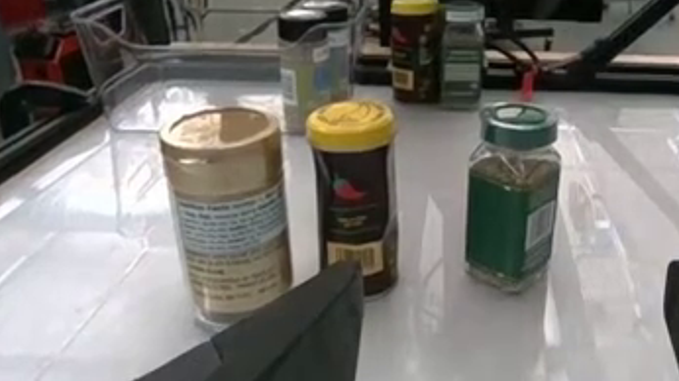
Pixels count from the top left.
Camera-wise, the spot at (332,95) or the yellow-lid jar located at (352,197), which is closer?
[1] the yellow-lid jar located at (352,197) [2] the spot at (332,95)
[1]
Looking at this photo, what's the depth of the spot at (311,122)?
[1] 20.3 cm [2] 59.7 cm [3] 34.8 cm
[3]
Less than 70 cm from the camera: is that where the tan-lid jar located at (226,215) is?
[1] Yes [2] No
[1]
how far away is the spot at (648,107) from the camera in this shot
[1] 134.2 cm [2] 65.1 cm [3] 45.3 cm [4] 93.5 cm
[2]
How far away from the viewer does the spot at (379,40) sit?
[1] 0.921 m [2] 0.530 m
[1]
